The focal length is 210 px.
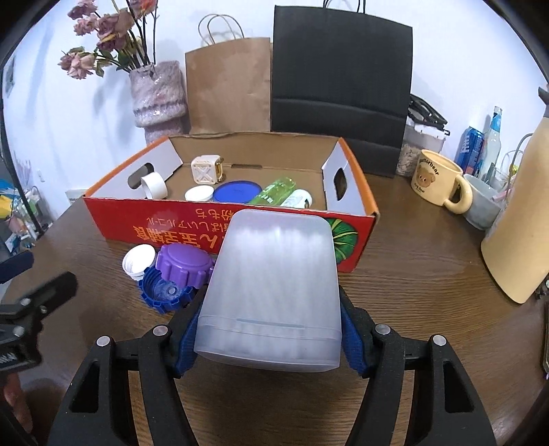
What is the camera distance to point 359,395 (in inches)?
4.18

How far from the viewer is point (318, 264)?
10.0 centimetres

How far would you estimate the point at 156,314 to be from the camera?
156 mm

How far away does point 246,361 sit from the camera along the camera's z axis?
71mm

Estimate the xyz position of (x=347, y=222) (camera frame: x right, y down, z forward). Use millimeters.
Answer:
(57, -7, 152)

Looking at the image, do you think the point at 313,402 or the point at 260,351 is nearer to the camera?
the point at 260,351

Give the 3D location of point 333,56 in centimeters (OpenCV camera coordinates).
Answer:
(10.4, -29.6, 25.1)

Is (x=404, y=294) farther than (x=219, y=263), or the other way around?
(x=404, y=294)

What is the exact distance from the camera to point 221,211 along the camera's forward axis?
0.532ft

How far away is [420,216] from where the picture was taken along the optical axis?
0.27m

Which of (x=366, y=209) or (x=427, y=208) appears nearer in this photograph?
(x=366, y=209)

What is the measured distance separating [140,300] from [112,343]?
0.12 metres

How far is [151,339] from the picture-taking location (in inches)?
2.52

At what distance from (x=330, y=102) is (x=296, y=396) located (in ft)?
1.31

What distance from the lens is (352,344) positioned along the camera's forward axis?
7.3 centimetres

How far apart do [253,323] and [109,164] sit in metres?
0.84

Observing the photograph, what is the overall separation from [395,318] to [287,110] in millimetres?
352
